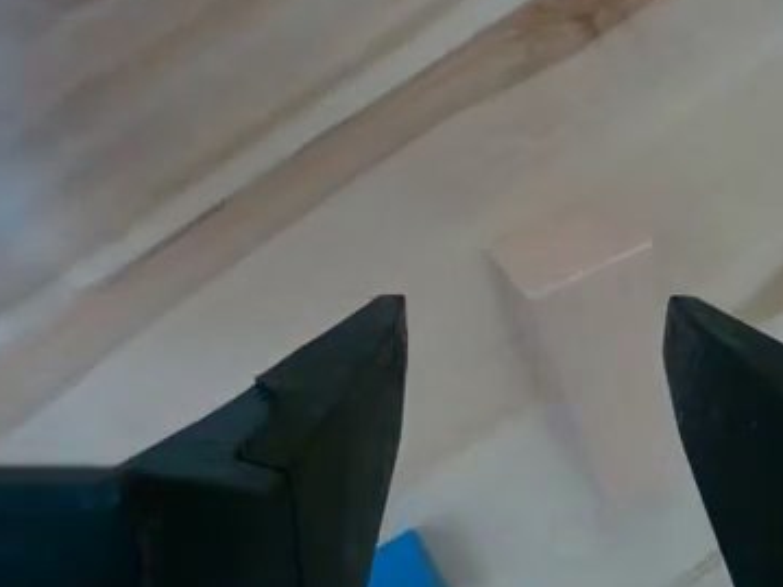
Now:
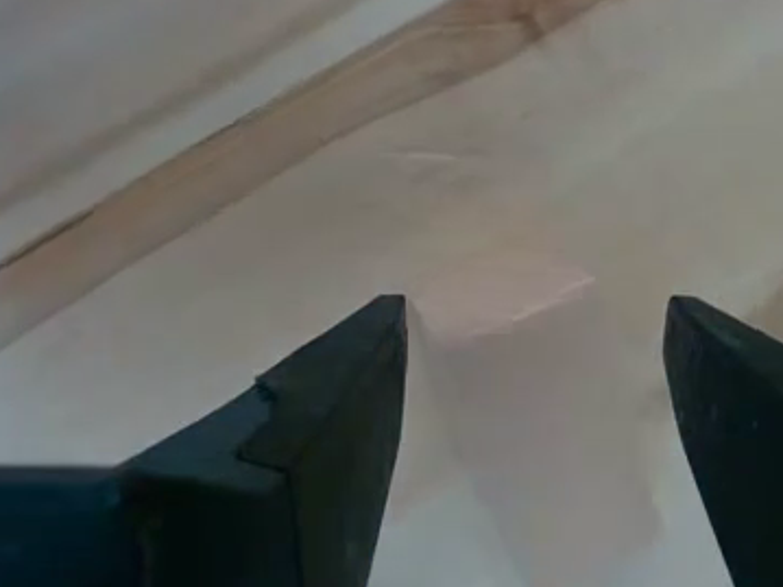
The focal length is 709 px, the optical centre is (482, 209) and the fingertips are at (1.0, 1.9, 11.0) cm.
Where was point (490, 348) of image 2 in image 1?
[559, 300]
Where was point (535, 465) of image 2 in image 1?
[600, 400]
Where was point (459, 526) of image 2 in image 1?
[536, 451]
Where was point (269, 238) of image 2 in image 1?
[376, 213]
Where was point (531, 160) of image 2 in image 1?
[591, 139]
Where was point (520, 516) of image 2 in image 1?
[587, 443]
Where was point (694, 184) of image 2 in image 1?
[730, 157]
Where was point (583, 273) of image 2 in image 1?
[635, 236]
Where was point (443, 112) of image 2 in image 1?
[520, 101]
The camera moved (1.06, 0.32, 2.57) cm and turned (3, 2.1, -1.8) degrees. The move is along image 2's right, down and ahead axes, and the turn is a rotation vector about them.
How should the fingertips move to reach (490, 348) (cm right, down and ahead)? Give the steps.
In image 1: (559, 300)
Lens distortion: small
With the camera's turn undone = (559, 300) rotated by (-3, -2.1, 1.8) degrees = (530, 340)
Shift in x = 530 - 490 = 40 px
Pixels from centre = 530 - 482 = 48 px
Depth = (focal length · move right - pixels from centre · move ahead) / shift = (709 · 1.06 - 48 · 2.57) / 40 = (751.54 - 123.36) / 40 = 628.18 / 40 = 15.7 cm
Right of the camera = (x - centre x) · depth / focal length = (490 - 482) · 15.7 / 709 = 0.2 cm
Down from the camera = (y - centre y) · depth / focal length = (348 - 209) · 15.7 / 709 = 3.1 cm
Offset = (right, down, depth) - fingertips = (0.2, 3.1, 15.7) - (1.0, 1.9, 11.0) = (-0.8, 1.2, 4.7) cm
Between the fingers? no
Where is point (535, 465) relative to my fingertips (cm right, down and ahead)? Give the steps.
In image 1: (600, 400)
Lens distortion: small
With the camera's turn undone = (600, 400) rotated by (-3, -2.1, 1.8) degrees = (568, 443)
Shift in x = 568 - 535 = 33 px
Pixels from centre = 568 - 482 = 86 px
Depth = (focal length · move right - pixels from centre · move ahead) / shift = (709 · 1.06 - 86 · 2.57) / 33 = (751.54 - 221.02) / 33 = 530.52 / 33 = 16.1 cm
Right of the camera = (x - centre x) · depth / focal length = (535 - 482) · 16.1 / 709 = 1.2 cm
Down from the camera = (y - centre y) · depth / focal length = (465 - 209) · 16.1 / 709 = 5.8 cm
Offset = (right, down, depth) - fingertips = (1.2, 5.8, 16.1) - (1.0, 1.9, 11.0) = (0.2, 3.9, 5.1) cm
Between the fingers? no
